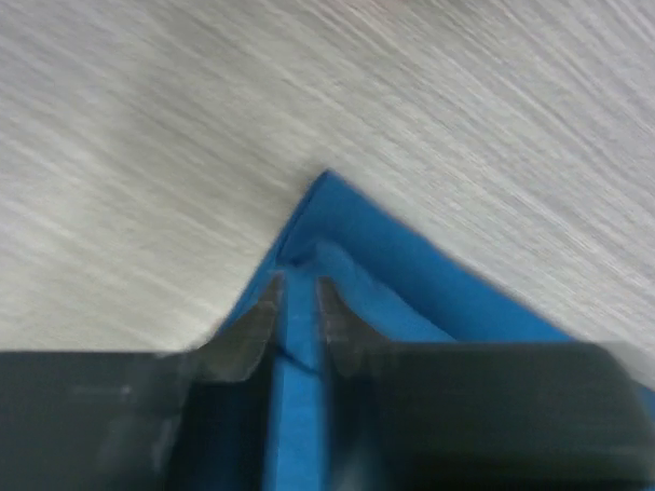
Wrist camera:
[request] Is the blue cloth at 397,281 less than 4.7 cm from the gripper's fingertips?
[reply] no
